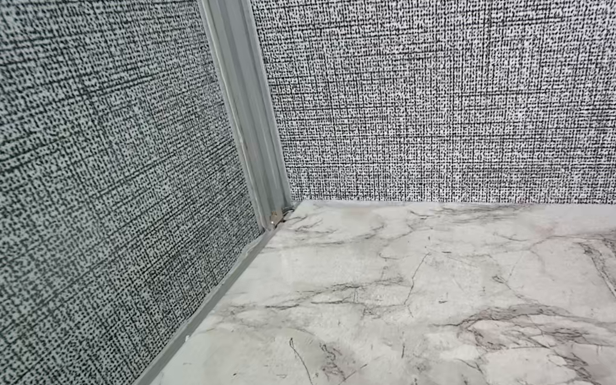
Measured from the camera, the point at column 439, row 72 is 45.4 cm away.
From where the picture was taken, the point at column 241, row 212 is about 54.1 cm away.
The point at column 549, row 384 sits 21.2 cm from the camera.
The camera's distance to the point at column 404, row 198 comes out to 51.2 cm.
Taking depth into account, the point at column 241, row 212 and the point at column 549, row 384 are 41.4 cm apart.
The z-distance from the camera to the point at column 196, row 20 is 48.5 cm.
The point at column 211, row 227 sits 48.6 cm from the camera.
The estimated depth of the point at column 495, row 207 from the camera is 42.3 cm.
